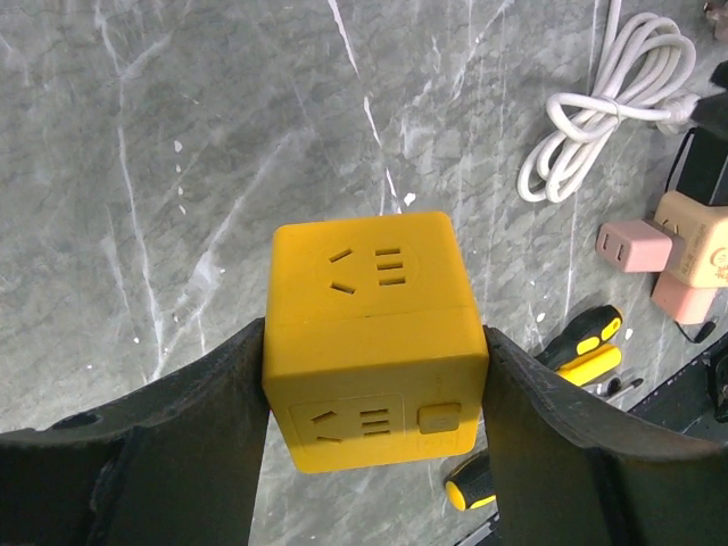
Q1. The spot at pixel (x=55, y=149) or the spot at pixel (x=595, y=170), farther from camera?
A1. the spot at pixel (x=595, y=170)

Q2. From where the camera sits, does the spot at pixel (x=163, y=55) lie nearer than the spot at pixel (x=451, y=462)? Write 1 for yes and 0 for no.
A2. 1

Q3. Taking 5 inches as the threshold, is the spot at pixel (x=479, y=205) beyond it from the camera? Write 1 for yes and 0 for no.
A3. 1

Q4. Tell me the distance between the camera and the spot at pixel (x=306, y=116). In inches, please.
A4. roughly 10.3 inches

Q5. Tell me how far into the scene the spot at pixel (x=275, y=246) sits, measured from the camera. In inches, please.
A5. roughly 6.2 inches

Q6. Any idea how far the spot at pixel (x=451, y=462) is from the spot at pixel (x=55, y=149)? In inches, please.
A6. roughly 11.6 inches

